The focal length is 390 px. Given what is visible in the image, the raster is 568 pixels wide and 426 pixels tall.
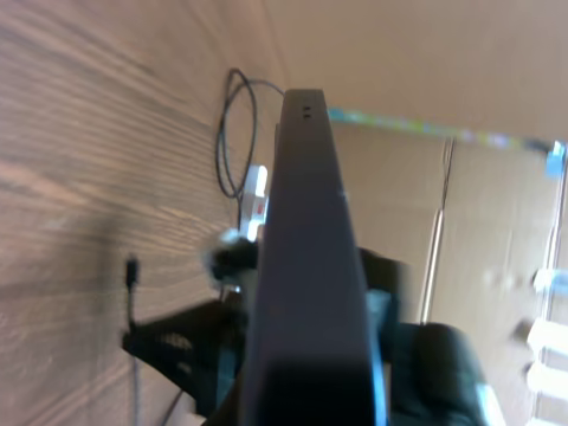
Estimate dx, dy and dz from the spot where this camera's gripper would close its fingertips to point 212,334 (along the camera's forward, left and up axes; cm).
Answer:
(19.6, 5.8, -5.7)

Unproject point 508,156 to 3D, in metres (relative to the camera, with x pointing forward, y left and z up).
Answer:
(1.022, -0.619, 0.155)

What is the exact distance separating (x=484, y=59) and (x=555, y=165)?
502 millimetres

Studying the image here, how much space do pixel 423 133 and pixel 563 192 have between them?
40.9 centimetres

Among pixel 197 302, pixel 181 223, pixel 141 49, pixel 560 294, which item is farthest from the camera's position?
pixel 560 294

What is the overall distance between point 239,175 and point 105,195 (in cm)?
35.0

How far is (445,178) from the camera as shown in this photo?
3.452 ft

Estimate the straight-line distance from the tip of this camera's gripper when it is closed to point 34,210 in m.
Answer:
0.236

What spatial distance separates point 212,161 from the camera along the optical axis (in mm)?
538

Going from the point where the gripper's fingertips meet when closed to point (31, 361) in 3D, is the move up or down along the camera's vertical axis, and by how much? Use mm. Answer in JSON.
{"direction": "down", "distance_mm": 70}

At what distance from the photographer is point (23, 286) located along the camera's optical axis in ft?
0.851

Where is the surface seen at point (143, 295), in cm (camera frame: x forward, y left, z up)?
(41.4, 14.7, -8.7)

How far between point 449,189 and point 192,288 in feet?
2.600

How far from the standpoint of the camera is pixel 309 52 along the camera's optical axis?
2.617 ft

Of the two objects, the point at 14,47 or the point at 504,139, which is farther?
the point at 504,139

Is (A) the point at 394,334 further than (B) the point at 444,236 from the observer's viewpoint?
No

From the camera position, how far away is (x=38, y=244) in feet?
0.870

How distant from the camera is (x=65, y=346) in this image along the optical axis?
0.308 meters

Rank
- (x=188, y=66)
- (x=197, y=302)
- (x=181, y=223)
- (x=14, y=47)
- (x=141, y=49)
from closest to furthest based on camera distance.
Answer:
(x=14, y=47), (x=141, y=49), (x=188, y=66), (x=181, y=223), (x=197, y=302)

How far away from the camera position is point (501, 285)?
1.004 m

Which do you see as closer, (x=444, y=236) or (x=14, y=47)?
(x=14, y=47)

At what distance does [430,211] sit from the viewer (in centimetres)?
105.2

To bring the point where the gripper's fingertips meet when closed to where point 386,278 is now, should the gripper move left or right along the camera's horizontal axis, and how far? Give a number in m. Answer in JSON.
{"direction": "right", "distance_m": 0.064}

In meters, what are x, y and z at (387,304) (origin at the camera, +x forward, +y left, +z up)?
(0.251, -0.069, -0.061)

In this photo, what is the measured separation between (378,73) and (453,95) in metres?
0.188

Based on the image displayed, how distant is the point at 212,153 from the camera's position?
533mm

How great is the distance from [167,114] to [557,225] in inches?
41.35
